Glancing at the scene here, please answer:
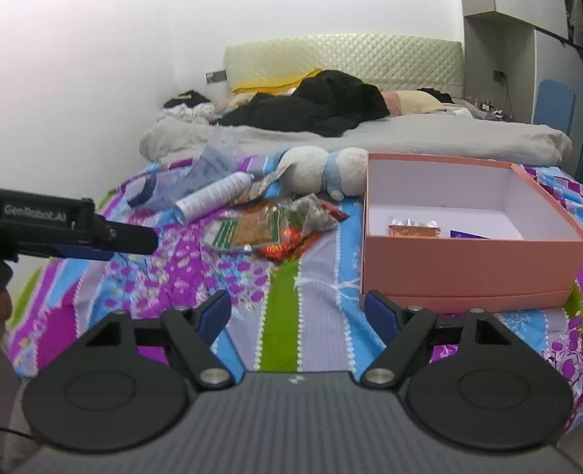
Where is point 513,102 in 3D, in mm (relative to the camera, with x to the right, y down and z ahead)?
(1702, -1025, 1474)

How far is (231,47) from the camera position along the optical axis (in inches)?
69.42

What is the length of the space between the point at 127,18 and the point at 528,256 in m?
2.150

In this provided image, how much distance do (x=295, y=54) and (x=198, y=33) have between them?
0.841 meters

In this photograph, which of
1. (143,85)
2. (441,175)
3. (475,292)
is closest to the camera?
(475,292)

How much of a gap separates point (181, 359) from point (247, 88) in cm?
204.7

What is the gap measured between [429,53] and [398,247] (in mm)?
2048

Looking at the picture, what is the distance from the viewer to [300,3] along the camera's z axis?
155.2cm

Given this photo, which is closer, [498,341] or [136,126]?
[498,341]

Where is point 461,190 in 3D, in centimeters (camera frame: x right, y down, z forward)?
(36.1, -9.7, 51.4)

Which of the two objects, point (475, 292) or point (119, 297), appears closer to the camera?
point (475, 292)

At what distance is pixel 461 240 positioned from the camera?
26.4 cm

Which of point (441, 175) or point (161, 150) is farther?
point (161, 150)

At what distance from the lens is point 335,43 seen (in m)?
1.652

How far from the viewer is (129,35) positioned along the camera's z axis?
123.6 cm

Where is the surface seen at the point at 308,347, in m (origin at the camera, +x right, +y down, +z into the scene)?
(0.019, 0.131, 0.317)

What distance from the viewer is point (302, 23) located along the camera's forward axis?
1.642m

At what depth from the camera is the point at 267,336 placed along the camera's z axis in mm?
332

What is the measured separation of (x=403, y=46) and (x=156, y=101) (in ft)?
6.043

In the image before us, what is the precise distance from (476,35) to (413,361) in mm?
2471

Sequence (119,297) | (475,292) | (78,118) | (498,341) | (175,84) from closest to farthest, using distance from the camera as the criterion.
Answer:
(498,341), (475,292), (119,297), (78,118), (175,84)

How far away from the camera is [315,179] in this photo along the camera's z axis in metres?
0.604

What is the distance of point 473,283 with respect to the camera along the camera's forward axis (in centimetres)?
28.7
